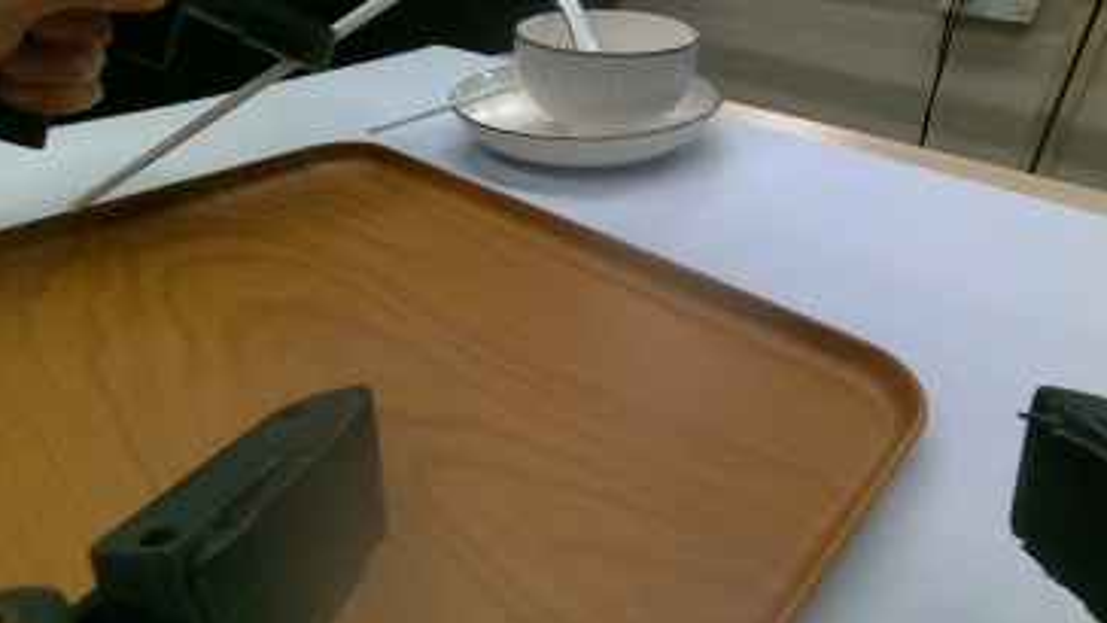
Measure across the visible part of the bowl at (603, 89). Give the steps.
Actual size ≈ 10.3 cm
Edge pixels: (521, 71), (694, 71)
Size in pixels = 694 - 521 = 173 px
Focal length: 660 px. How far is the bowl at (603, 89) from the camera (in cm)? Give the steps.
Distance = focal length · actual size / size in pixels = 660 · 10.3 / 173 = 39.3 cm
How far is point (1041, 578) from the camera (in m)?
0.189
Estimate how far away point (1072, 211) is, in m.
0.373
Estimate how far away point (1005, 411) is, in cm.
24.4
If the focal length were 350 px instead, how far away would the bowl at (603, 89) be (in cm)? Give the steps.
Distance = focal length · actual size / size in pixels = 350 · 10.3 / 173 = 20.8 cm
